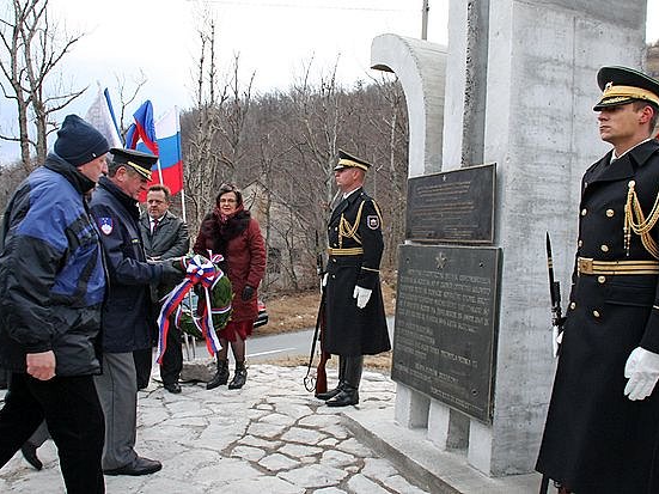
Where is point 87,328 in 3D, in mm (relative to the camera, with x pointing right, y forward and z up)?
(-1160, 3135, -391)

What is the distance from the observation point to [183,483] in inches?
152

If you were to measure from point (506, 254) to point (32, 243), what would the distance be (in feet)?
7.59

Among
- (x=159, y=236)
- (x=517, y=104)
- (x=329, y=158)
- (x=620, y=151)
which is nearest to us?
(x=620, y=151)

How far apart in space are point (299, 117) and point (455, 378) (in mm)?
21808

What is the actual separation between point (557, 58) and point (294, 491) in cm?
282

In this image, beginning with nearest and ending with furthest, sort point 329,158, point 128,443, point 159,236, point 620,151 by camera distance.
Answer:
point 620,151, point 128,443, point 159,236, point 329,158

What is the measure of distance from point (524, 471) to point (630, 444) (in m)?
1.04

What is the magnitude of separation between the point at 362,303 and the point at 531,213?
193 centimetres

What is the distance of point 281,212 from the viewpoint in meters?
29.2

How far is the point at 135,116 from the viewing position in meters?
7.68

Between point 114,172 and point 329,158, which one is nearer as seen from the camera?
point 114,172

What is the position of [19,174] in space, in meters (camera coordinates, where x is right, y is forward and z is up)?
(-10.27, 21.69, 2.42)

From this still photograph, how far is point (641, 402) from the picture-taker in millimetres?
2595

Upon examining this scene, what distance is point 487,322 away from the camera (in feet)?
11.5

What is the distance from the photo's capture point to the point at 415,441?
417 centimetres

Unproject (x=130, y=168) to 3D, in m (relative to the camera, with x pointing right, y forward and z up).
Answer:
(-1.25, 4.09, 0.50)

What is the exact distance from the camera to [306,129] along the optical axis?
2376 cm

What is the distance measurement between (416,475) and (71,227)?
2.38 m

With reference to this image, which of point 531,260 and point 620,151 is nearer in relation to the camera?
point 620,151

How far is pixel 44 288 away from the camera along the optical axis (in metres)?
2.81

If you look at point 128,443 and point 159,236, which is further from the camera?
point 159,236

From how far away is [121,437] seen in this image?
3.99 meters
